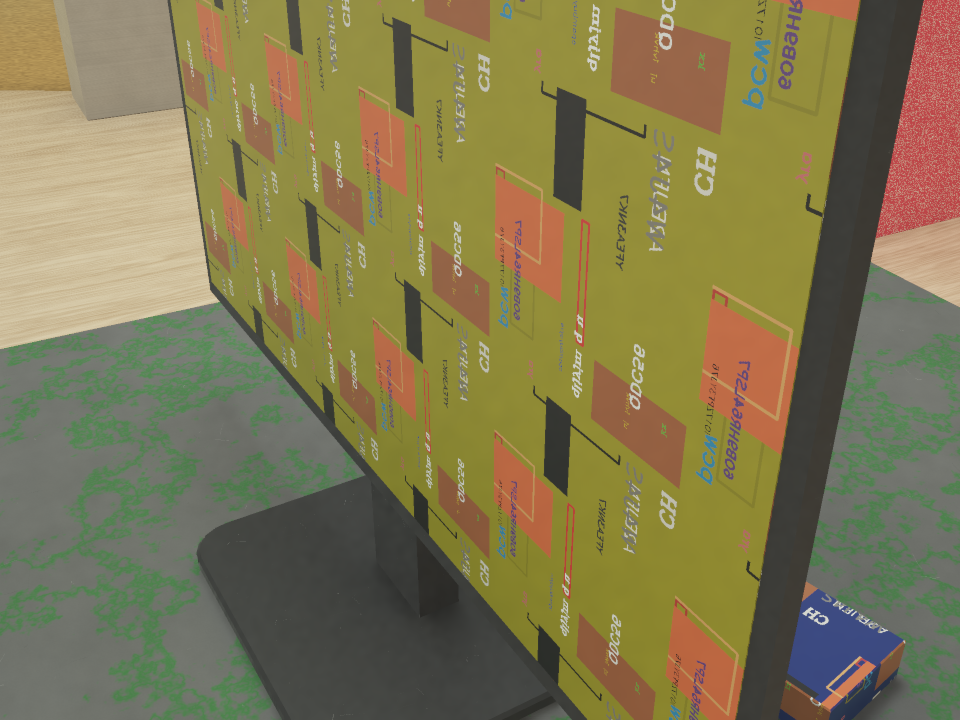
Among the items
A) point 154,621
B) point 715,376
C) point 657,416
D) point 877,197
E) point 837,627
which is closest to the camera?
point 877,197

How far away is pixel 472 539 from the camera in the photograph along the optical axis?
467mm

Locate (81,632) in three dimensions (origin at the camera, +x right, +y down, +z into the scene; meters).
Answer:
(-0.224, 0.153, 0.591)

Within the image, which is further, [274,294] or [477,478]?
[274,294]

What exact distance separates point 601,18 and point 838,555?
45.3 cm

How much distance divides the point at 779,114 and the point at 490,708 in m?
0.375

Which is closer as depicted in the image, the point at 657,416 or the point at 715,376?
the point at 715,376

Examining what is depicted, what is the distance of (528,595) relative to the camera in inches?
17.02

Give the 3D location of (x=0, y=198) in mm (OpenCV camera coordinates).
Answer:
(-1309, -441, 2874)

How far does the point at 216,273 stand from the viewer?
2.415ft

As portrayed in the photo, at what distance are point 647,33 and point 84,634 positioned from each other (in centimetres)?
47.6

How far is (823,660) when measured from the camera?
53.5 centimetres

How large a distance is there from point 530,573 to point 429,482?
0.087 metres

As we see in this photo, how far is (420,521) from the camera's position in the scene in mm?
518

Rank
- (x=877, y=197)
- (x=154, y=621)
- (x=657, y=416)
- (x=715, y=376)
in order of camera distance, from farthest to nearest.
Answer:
(x=154, y=621) > (x=657, y=416) > (x=715, y=376) > (x=877, y=197)

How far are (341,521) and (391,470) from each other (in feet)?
0.457

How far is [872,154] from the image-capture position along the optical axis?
22.7cm

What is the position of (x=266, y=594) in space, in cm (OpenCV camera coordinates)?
(-12.2, 13.4, 60.3)

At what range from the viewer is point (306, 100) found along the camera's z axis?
1.644 feet

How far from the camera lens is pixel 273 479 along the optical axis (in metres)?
0.714

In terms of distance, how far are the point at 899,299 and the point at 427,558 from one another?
57.2cm

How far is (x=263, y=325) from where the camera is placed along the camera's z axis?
66.8 cm
